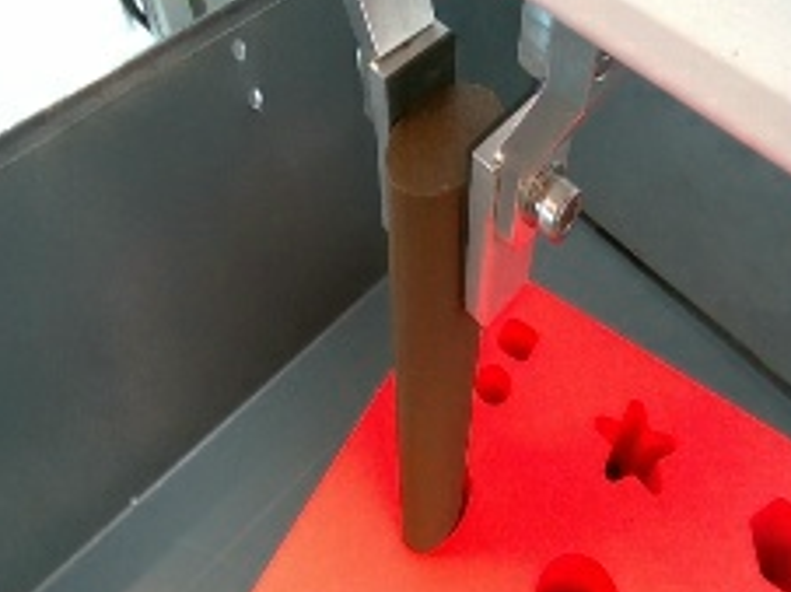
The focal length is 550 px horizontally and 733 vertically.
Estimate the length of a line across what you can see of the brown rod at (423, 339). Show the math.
Actual size ≈ 14.9 cm
Opposite edges: (406, 543), (446, 90)
Size in the image = sqrt((446 - 406)^2 + (543 - 90)^2) = 455 px
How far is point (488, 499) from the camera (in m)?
0.24
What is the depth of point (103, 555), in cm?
28.9
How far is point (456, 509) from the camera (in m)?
0.22
